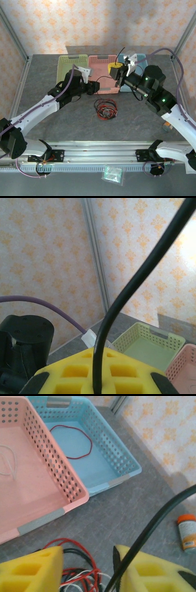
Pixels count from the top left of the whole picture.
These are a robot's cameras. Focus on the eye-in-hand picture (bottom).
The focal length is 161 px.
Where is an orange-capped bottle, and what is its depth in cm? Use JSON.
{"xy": [187, 533], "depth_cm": 46.7}
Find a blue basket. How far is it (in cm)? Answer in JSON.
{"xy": [95, 473], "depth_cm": 46.8}
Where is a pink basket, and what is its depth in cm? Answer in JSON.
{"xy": [18, 498], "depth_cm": 33.1}
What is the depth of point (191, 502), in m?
0.629
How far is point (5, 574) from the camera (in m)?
0.062
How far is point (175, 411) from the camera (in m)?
0.580
